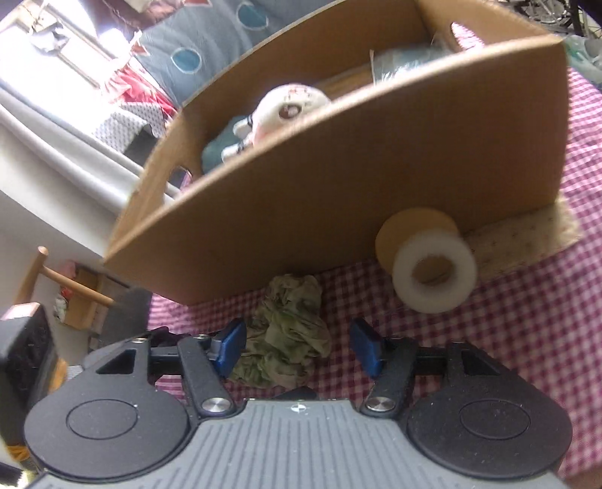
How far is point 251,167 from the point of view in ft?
0.424

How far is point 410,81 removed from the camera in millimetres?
86

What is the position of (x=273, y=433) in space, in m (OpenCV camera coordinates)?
(-0.006, 0.039, 0.054)

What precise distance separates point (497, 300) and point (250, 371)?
17.0 centimetres

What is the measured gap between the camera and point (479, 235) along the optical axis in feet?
0.520

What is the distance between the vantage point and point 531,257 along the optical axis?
13.2 centimetres

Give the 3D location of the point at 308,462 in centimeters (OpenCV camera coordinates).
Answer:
(0.2, 4.1, 4.6)

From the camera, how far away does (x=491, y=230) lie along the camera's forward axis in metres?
0.154

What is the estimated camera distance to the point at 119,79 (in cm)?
141.6

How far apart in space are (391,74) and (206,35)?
1647 millimetres

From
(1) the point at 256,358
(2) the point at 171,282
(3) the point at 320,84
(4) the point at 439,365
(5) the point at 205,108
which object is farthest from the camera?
(5) the point at 205,108

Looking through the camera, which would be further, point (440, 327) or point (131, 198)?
point (131, 198)

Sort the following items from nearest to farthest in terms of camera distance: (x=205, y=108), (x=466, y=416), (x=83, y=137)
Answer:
1. (x=466, y=416)
2. (x=205, y=108)
3. (x=83, y=137)

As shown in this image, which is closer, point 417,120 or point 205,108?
point 417,120

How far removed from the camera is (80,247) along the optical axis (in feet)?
3.010

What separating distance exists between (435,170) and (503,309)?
0.091m

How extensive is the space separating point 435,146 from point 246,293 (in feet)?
0.652

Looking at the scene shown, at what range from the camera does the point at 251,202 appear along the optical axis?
150 millimetres

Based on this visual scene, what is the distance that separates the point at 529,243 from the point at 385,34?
288 mm

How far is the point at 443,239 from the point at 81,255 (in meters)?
1.346

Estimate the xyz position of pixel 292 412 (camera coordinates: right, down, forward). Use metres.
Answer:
(-0.002, 0.038, 0.061)

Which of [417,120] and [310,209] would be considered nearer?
[417,120]

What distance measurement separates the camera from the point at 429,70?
0.082 m
